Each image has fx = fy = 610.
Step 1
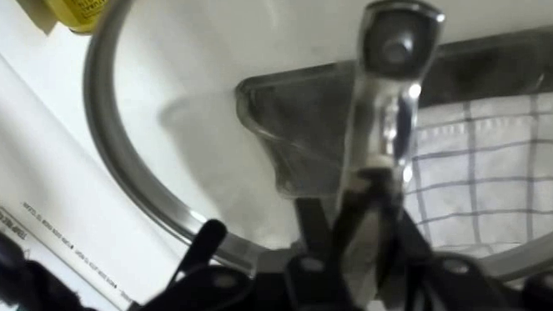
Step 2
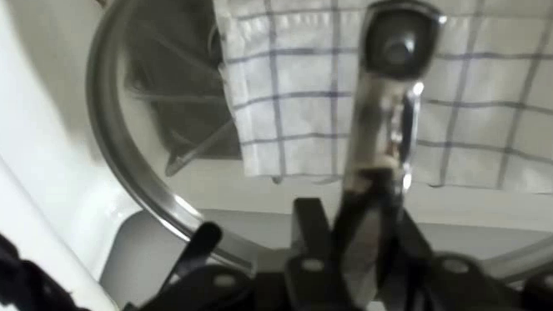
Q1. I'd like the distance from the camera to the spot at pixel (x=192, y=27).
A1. I'd say 39.4 centimeters.

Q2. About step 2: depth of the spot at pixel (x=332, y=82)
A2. It's 38.5 centimeters away.

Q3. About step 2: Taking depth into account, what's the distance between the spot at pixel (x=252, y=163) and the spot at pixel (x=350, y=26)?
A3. Roughly 12.9 centimeters in a straight line.

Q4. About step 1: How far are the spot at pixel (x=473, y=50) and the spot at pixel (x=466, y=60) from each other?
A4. Looks like 0.7 centimeters.

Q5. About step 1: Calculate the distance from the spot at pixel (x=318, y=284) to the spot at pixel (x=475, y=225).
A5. About 38.2 centimeters, straight-line.

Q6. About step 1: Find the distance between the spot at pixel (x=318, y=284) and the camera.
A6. Depth: 12.1 centimeters.

